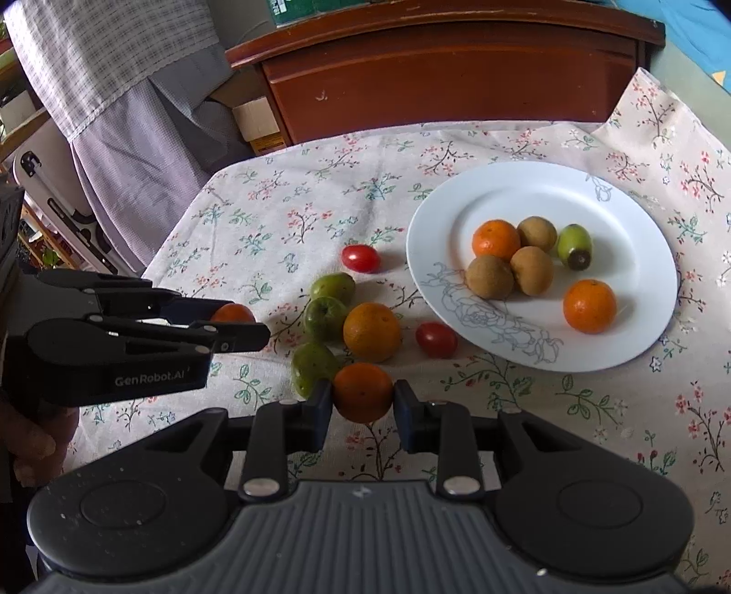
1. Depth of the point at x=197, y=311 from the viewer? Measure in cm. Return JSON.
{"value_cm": 20.8}
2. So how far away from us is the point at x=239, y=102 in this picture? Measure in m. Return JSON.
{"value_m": 0.515}
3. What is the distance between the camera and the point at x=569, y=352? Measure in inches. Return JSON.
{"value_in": 6.3}
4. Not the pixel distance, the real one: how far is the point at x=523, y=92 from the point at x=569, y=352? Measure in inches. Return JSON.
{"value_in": 11.6}
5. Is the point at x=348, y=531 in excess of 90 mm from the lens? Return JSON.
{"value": false}
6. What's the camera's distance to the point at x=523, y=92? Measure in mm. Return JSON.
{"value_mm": 286}
